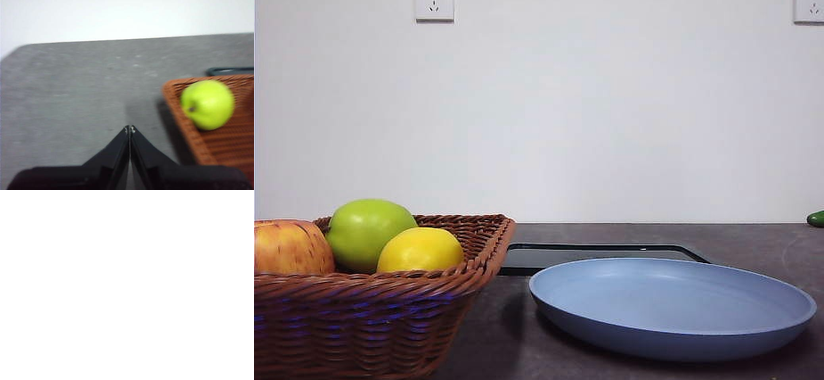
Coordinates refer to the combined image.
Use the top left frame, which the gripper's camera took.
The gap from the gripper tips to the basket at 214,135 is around 0.195 meters.
